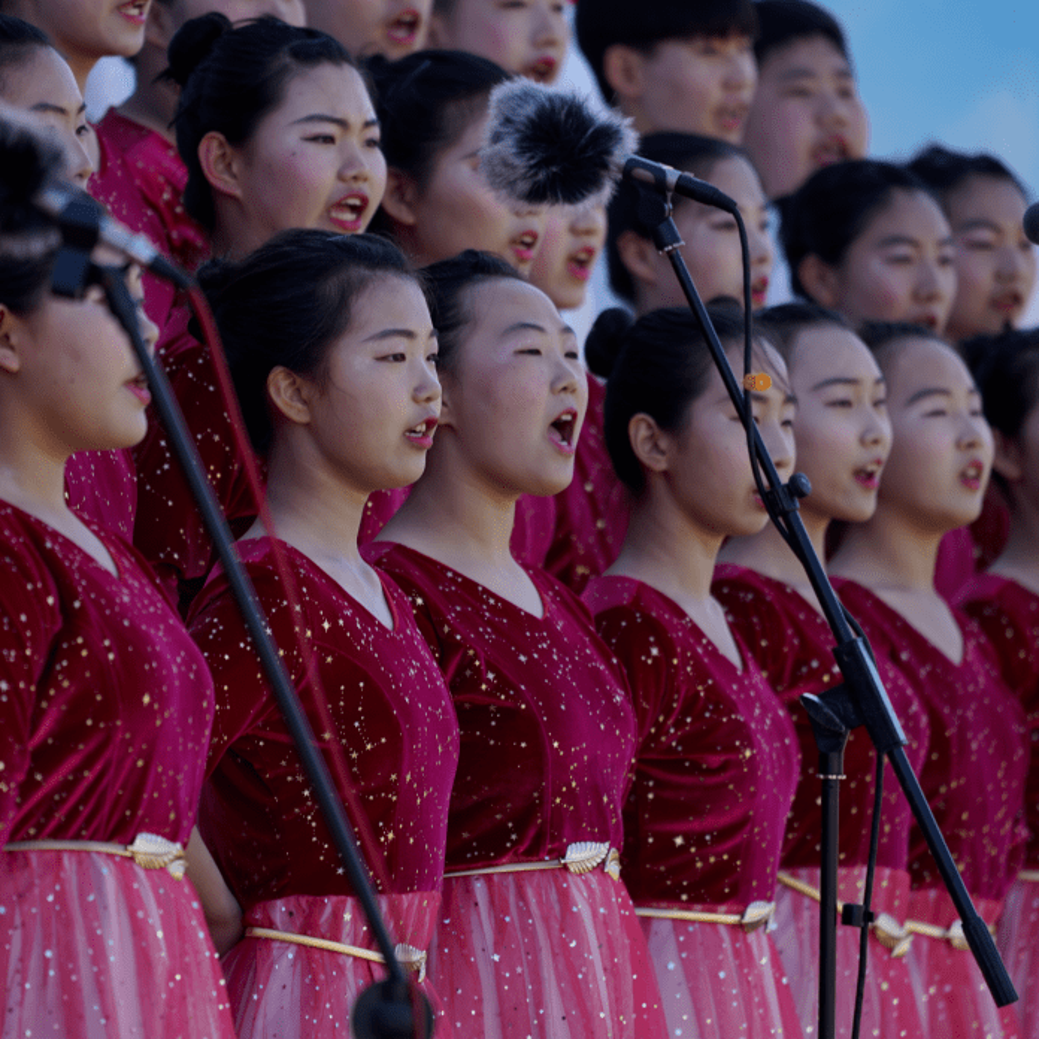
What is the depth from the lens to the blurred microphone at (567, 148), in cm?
1020.1
